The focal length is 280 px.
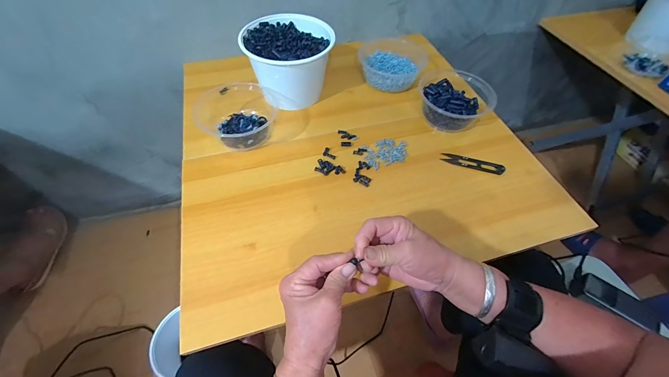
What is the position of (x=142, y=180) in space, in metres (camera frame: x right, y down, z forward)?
(-0.564, -0.025, 0.826)

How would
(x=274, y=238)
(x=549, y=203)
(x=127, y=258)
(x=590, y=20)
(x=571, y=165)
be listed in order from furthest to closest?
(x=571, y=165), (x=127, y=258), (x=590, y=20), (x=549, y=203), (x=274, y=238)

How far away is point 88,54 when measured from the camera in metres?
0.552

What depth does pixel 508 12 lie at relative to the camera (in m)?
0.653

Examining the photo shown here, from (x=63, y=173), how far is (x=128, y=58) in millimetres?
416

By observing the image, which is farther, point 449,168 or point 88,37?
point 88,37

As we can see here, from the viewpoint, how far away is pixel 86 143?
0.692 meters

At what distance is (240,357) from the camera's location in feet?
1.297

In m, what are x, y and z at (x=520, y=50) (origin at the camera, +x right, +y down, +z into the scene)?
(0.503, -0.373, 0.761)

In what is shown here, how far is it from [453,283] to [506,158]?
0.283 metres

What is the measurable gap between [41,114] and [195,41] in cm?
38.1

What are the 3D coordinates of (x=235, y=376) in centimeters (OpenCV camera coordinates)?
(-13.4, 25.2, 37.8)

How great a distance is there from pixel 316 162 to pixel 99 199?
30.90 inches

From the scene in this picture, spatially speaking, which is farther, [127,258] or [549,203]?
[127,258]

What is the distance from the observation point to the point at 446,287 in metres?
0.294

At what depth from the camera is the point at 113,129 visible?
68.3 cm

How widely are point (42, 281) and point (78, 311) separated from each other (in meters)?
0.137

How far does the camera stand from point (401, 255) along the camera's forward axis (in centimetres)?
27.9

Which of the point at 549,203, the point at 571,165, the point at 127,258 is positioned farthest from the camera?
the point at 571,165

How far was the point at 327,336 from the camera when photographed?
0.845 ft

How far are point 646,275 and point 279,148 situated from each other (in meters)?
1.041

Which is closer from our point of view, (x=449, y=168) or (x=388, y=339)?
(x=449, y=168)

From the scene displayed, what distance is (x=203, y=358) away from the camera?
0.368m
